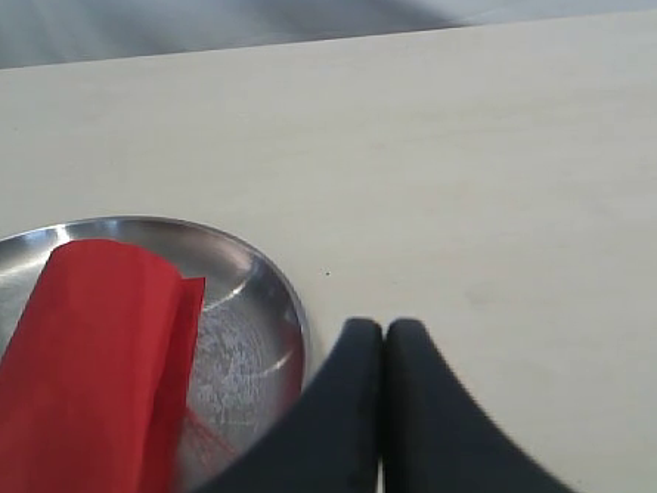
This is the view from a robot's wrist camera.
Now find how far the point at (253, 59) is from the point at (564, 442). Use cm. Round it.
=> About 41 cm
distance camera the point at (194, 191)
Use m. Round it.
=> About 0.46 m
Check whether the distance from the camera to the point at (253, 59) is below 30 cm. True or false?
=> False
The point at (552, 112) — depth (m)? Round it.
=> About 0.49 m
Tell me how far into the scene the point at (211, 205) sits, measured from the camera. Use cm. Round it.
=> About 44 cm
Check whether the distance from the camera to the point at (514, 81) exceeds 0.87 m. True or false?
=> False
